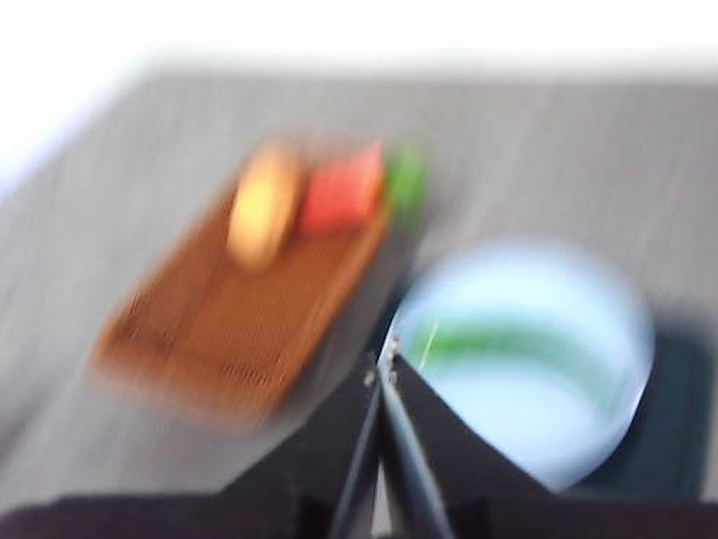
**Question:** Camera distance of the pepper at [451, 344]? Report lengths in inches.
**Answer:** 21.0 inches

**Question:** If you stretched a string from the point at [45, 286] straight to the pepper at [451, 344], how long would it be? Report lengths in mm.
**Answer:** 471 millimetres

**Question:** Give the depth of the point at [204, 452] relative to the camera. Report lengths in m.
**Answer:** 0.534 metres

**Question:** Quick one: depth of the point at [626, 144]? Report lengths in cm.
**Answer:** 65.7 centimetres

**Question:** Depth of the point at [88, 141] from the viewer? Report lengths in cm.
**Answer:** 93.3 centimetres

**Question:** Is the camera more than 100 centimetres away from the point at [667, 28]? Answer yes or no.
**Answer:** No

